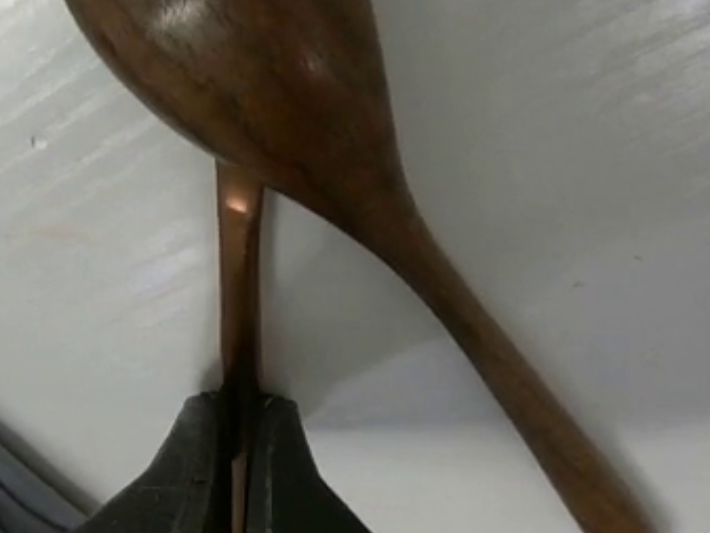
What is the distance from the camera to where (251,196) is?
11.5 cm

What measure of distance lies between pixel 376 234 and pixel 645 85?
0.039 meters

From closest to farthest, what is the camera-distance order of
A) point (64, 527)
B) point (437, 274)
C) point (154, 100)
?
point (154, 100) < point (437, 274) < point (64, 527)

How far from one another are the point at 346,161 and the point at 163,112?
0.073 ft

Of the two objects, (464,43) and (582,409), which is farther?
(582,409)

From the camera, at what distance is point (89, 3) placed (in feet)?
0.290

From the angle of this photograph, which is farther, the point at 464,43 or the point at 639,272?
the point at 639,272

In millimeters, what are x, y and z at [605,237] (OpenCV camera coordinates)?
(36, -4, 122)

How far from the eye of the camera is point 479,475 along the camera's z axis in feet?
0.507

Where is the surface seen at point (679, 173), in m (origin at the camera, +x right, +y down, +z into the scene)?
(0.043, -0.012, 0.116)

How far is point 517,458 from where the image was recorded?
0.151 meters

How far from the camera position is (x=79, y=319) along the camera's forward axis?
5.30 inches

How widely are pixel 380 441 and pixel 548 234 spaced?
0.051 m

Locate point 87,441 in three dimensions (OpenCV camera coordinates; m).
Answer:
(-0.051, 0.033, 0.153)

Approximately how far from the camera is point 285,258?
0.413 feet

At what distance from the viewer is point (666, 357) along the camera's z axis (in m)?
0.136

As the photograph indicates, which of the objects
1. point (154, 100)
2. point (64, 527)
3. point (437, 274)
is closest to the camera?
point (154, 100)

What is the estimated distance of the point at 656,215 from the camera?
0.120 meters

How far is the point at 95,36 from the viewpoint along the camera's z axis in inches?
3.60

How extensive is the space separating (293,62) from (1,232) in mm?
62

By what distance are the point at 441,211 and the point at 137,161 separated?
44 millimetres

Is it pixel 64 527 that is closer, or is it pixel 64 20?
pixel 64 20
